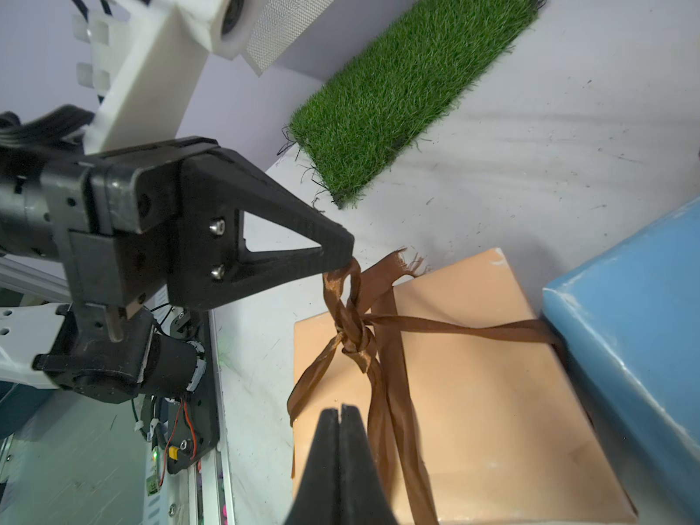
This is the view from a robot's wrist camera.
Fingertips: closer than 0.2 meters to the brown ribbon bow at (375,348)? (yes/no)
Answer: yes
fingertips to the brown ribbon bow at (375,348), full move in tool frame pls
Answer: 0.023 meters to the right, 0.043 meters down and 0.079 meters forward
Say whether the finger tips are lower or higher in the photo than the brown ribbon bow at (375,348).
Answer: lower
